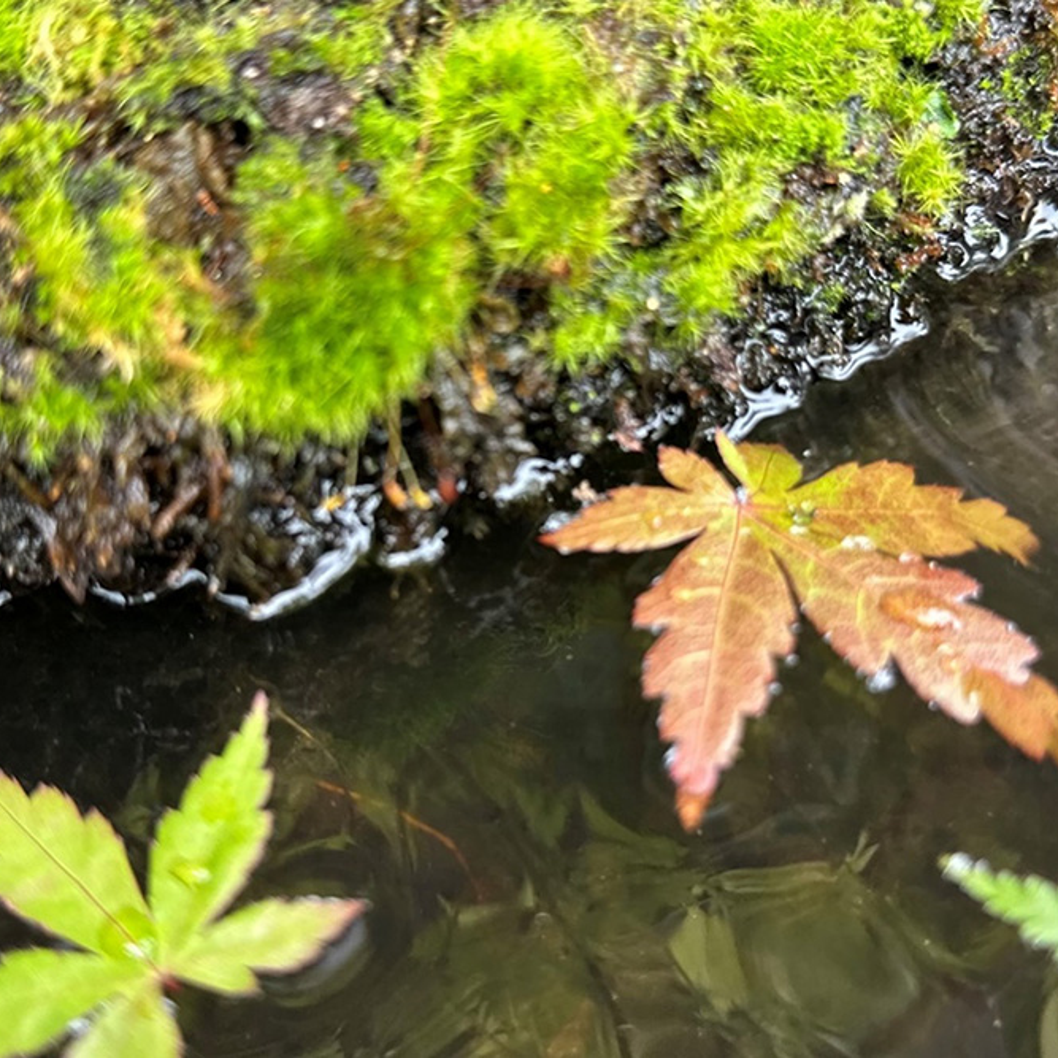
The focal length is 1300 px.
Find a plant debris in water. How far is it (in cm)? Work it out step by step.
Location: (819, 576)
Endpoints: (543, 538), (1033, 643)
Size in the image = sqrt((1033 - 543)**2 + (643 - 538)**2) = 501 px
Real size ~ 5.8 cm
Depth = focal length * real size / size in the image = 1300 * 5.8 / 501 = 15.0 cm
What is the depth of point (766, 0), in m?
0.176
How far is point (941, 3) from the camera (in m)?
0.187
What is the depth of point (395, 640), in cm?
17.0
